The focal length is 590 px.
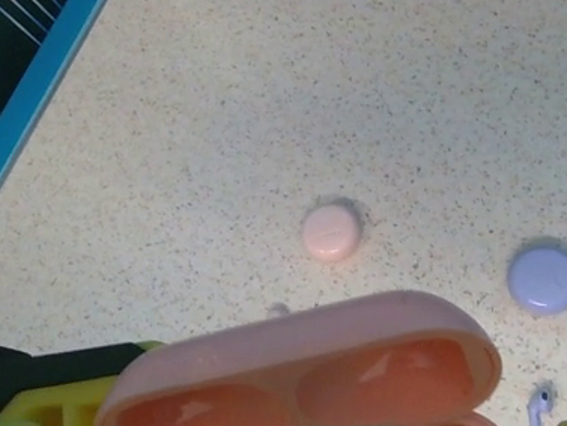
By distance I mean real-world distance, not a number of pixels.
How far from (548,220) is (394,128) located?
149mm

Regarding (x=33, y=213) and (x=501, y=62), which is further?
(x=33, y=213)

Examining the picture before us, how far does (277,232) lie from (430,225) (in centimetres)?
13.0

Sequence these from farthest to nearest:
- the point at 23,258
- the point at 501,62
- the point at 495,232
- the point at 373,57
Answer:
the point at 23,258 > the point at 373,57 > the point at 501,62 > the point at 495,232

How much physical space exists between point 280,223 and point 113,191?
18.8 centimetres

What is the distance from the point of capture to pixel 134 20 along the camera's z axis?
683mm

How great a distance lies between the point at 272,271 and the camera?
500 millimetres

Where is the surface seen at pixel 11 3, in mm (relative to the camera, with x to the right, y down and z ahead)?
(-317, -244, 692)

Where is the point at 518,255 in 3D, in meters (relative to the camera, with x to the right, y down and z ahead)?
(0.175, 0.031, 0.436)

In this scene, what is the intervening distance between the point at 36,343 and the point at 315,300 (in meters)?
0.275

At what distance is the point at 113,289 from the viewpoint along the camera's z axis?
547 mm

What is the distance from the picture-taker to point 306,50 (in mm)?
581

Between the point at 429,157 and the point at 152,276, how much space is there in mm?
267

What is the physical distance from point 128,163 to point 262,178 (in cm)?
15.3

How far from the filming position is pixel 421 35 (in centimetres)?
54.2

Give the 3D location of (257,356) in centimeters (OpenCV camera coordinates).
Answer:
(-0.4, 2.0, 8.1)

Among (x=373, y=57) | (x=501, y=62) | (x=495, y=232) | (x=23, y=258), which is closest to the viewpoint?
(x=495, y=232)

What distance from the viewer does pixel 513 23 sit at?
515mm

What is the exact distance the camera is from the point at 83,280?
0.562 meters

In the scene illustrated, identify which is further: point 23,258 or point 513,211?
point 23,258

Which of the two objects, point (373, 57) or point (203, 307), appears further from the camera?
point (373, 57)

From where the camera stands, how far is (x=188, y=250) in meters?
0.536

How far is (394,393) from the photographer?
0.085 m
